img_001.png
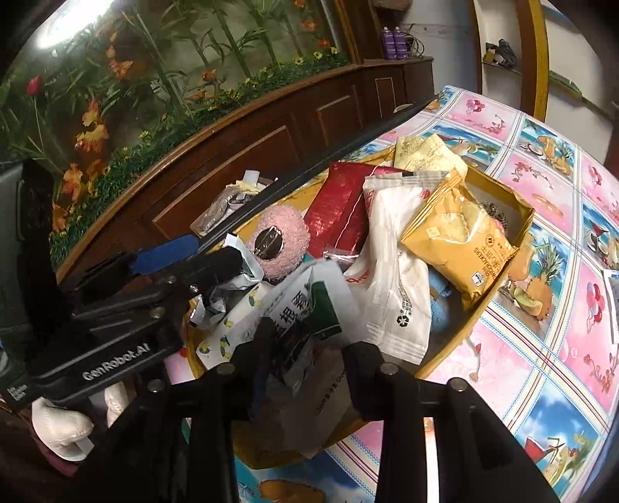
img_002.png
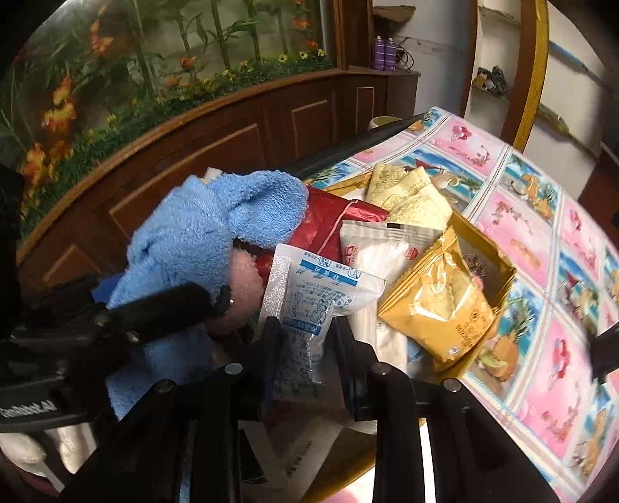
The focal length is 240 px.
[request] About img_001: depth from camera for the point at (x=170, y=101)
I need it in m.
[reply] 0.622
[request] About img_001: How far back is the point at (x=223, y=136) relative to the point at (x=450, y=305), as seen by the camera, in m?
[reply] 0.631
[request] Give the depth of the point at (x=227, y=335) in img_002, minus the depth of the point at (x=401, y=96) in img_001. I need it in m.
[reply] -0.919
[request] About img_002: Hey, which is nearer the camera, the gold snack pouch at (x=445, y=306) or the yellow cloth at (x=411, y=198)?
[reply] gold snack pouch
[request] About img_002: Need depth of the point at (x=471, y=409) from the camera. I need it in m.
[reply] 0.051
